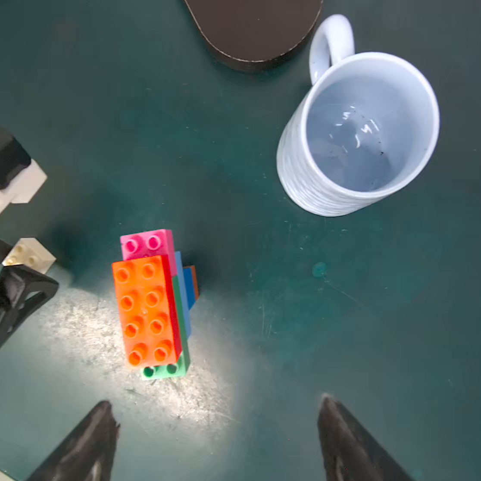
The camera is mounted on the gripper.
What lateral offset do the fingertips have to make up to be aligned with the pink brick?
(A) left: 4.8 centimeters
(B) right: 4.8 centimeters
Answer:
A
By how much should the gripper move forward to bring its tips level with the pale mug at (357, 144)?
(A) 15.2 centimeters
(B) 22.9 centimeters
Answer:
B
For the pink brick, give the up-or-down offset from the gripper's boresight in the wrist image.
Answer:
up: 0.4 centimeters
